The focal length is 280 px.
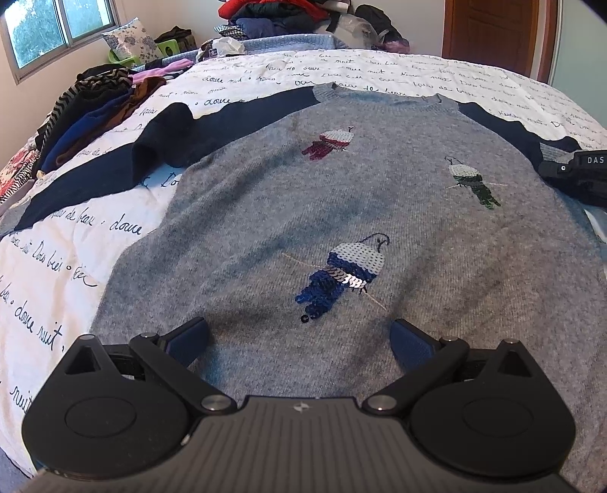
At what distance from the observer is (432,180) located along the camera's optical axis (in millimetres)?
222

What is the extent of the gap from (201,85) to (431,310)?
1.870 ft

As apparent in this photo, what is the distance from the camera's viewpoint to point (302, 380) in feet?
0.43

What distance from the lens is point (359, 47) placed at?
1.52m

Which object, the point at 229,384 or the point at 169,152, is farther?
the point at 169,152

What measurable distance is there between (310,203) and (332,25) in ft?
6.56

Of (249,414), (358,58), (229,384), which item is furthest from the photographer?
(358,58)

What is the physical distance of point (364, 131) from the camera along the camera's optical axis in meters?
0.28

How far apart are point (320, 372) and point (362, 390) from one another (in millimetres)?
23

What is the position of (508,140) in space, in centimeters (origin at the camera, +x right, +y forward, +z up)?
(26.5, 26.4, 14.4)

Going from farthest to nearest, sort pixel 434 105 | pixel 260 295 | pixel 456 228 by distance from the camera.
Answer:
pixel 434 105
pixel 456 228
pixel 260 295

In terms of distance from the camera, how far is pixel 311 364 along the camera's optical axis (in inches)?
5.37

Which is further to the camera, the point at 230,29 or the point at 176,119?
the point at 230,29

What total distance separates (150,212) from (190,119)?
0.586 feet

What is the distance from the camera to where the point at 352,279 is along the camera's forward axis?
0.17m

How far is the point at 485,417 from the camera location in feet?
0.15

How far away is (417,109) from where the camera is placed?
312 millimetres

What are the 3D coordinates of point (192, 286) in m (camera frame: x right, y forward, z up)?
(-0.073, 0.180, -0.022)

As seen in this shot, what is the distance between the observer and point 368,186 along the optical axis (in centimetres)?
22.0

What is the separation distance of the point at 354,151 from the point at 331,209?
0.293 ft

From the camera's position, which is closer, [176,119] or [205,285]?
[205,285]

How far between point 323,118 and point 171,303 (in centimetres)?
26.4

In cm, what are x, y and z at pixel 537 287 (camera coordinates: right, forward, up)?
(16.5, 14.3, -2.3)
